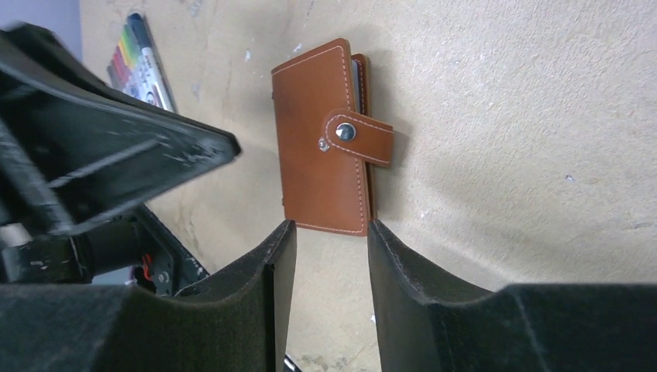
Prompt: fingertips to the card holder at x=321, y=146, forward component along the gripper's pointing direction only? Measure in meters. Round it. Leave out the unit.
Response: 0.06

